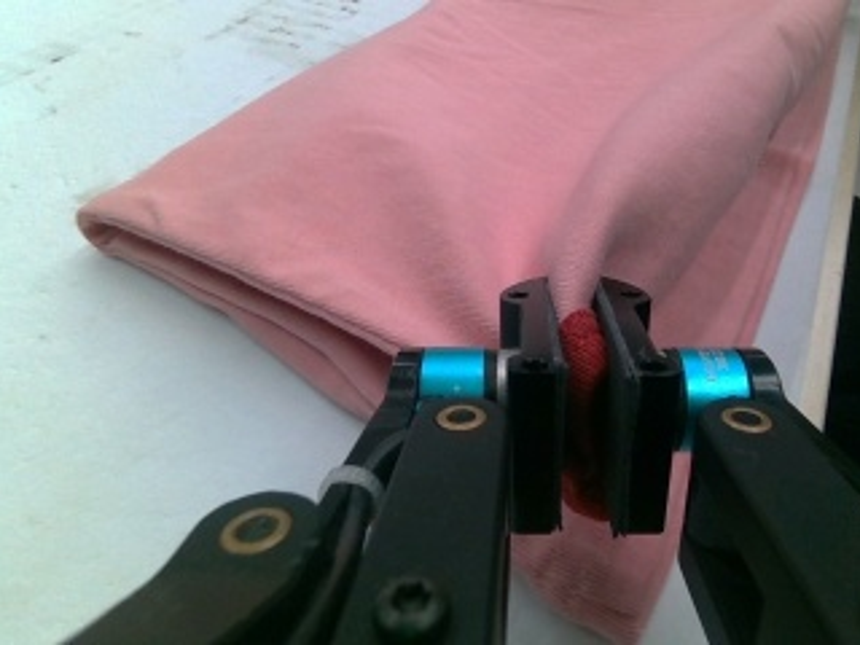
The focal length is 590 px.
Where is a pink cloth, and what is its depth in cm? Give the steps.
Position in the image: (571, 141)
Endpoints: (129, 260), (821, 127)
Span in pixels = √((821 − 129)² + (260 − 127)²) = 705 px
Real span ≈ 24.6 cm
Distance = focal length × real span ÷ span in pixels = 590 × 24.6 ÷ 705 = 20.6 cm
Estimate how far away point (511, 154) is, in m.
0.200
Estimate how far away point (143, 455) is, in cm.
12.5
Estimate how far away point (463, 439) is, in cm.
6.7
